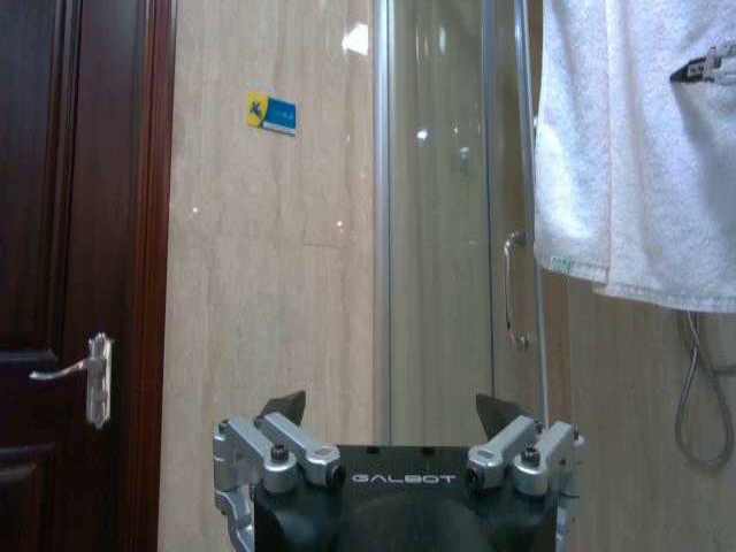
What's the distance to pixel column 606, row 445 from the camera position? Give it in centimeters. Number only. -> 128.1
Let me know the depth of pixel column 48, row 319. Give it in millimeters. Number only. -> 761
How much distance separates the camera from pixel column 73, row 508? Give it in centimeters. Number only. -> 75.8
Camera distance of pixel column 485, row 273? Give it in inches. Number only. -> 28.1
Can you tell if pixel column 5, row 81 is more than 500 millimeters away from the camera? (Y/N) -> Y
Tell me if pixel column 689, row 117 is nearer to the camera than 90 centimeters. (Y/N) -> Y
